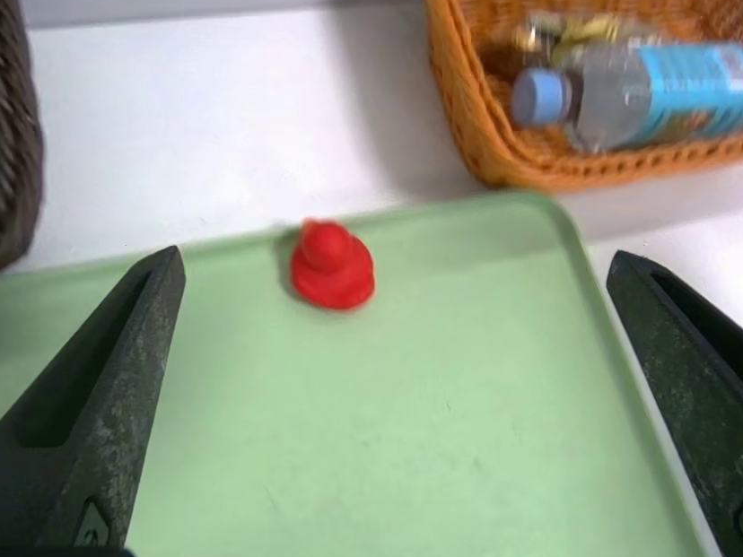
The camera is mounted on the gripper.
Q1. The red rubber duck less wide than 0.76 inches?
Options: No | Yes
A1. No

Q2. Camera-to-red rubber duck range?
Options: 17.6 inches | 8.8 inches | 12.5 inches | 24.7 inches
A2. 12.5 inches

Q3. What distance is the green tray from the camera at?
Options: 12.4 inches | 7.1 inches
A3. 12.4 inches

